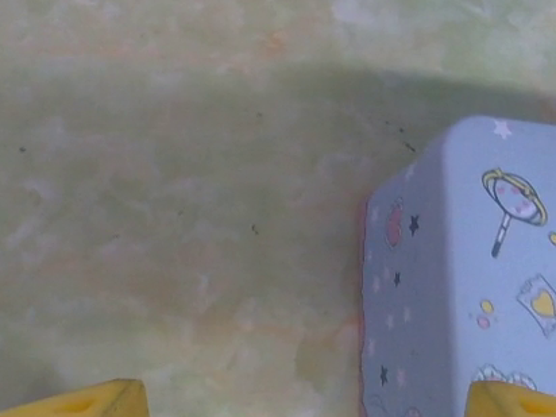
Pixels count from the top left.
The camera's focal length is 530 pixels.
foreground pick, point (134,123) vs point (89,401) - Point (89,401)
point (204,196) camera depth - 20.7 cm
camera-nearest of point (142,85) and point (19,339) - Point (19,339)
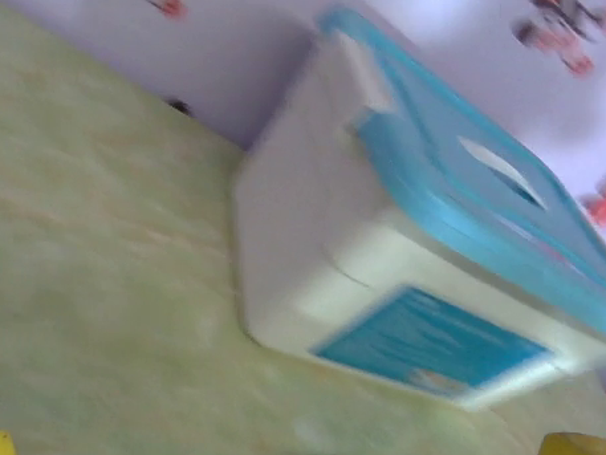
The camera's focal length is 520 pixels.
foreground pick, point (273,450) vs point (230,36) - Point (273,450)
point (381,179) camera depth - 28.2 cm
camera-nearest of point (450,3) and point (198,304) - Point (198,304)
